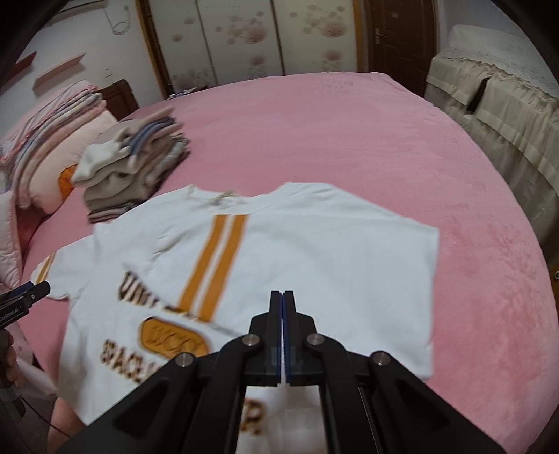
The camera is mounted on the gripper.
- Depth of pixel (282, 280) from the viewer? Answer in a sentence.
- Seen from the camera, pixel (282, 280) lies at a depth of 0.218 meters.
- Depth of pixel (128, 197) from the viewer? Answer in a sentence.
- Seen from the camera, pixel (128, 197) lies at a depth of 0.355 meters.
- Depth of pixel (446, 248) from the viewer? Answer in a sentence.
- Seen from the camera, pixel (446, 248) lies at a depth of 0.210 meters.
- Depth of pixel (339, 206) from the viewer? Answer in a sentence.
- Seen from the camera, pixel (339, 206) lies at a depth of 0.267 meters.
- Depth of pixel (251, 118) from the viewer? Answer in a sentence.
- Seen from the camera, pixel (251, 118) lies at a depth of 0.558 meters.
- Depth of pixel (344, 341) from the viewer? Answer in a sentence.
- Seen from the camera, pixel (344, 341) lies at a depth of 0.174 meters.
